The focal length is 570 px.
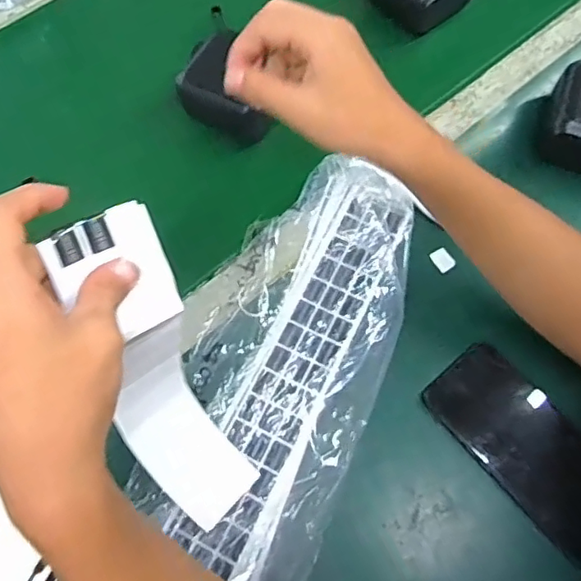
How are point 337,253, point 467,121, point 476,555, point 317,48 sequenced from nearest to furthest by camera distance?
point 317,48 → point 476,555 → point 337,253 → point 467,121

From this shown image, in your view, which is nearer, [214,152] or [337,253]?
[337,253]

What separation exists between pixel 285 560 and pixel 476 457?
0.162 meters

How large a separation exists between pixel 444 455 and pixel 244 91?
30.5cm

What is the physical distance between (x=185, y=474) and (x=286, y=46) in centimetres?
30.1

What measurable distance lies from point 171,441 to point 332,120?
0.251 meters

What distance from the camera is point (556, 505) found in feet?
1.404

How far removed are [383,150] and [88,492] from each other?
0.256 m

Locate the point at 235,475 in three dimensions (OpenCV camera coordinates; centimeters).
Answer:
(-4.1, 13.5, 42.4)

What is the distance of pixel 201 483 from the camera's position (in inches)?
16.33

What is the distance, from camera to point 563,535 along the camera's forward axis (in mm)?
421

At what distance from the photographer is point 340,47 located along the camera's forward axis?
35.5 cm

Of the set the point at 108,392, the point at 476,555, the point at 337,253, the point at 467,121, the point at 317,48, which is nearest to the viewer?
the point at 108,392

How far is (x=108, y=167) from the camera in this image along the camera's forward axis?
81.2 cm

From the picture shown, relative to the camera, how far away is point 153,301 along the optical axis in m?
0.314

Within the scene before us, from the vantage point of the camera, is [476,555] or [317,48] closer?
[317,48]

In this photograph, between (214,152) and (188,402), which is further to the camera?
(214,152)

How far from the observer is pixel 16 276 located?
24.8 centimetres

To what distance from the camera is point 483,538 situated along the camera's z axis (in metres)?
0.418

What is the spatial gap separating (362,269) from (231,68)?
0.199 m

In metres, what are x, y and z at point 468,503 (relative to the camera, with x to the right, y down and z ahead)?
(0.131, 0.156, 0.429)

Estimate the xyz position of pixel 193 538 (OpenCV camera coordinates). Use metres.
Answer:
(-0.069, 0.175, 0.410)

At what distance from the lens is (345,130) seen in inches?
14.03
